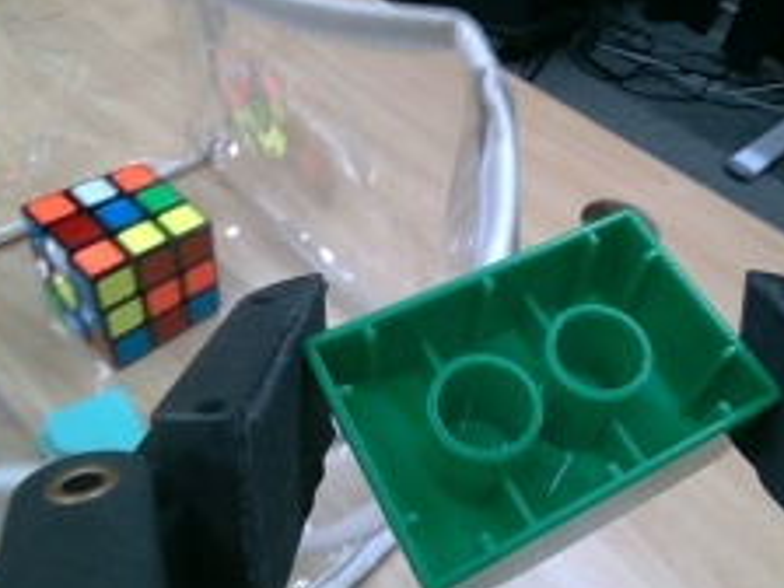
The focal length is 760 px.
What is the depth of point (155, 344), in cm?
34.0
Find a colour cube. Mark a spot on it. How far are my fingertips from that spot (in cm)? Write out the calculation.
Where the fingertips would meet: at (528, 317), depth ≈ 11.2 cm
Colour cube: at (117, 229), depth ≈ 31.2 cm
Forward = object depth − fingertip depth = 31.2 − 11.2 = 20.0 cm
Right of the fingertips ≈ -15.3 cm
Down from the fingertips ≈ -2.5 cm
Distance = √(forward² + right² + down²) = √(20.0² + (-15.3)² + (-2.5)²) = 25.3 cm
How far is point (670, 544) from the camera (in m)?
0.320
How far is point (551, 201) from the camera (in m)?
0.477
